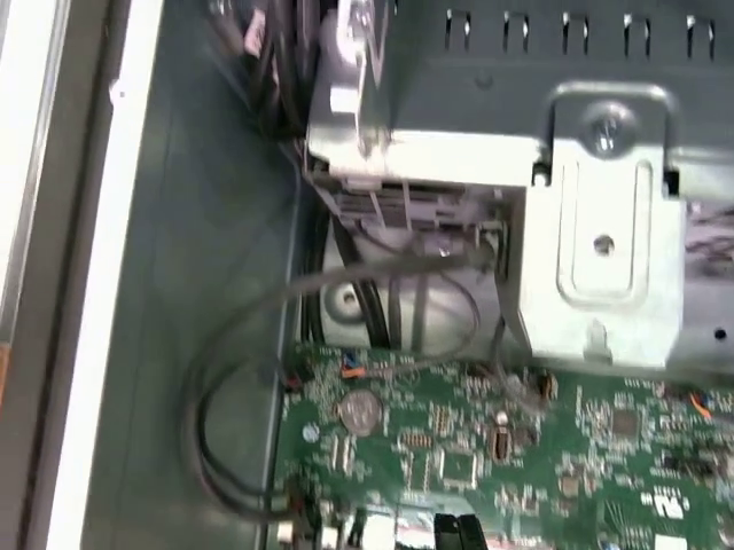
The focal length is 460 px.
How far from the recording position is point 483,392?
21.5 centimetres

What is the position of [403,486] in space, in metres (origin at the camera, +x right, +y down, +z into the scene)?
(0.017, 0.097, 0.215)

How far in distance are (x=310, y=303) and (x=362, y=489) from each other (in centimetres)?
9.2

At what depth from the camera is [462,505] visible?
0.213m

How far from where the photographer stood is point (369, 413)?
21.6 centimetres

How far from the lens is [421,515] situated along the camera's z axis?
214 millimetres

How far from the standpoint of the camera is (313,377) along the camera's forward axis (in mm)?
216

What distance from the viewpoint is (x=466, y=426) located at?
0.705 feet

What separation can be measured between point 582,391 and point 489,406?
4.5 centimetres

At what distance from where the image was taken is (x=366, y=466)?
0.707 feet

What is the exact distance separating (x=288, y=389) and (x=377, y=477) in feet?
0.196

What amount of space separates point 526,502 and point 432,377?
73 mm

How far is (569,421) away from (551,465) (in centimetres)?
2.3

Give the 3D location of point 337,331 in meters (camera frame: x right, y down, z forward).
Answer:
(-0.014, 0.024, 0.218)

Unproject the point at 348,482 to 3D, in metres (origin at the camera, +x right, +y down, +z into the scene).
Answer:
(-0.009, 0.096, 0.215)

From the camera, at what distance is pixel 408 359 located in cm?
21.5

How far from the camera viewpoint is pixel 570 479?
212mm
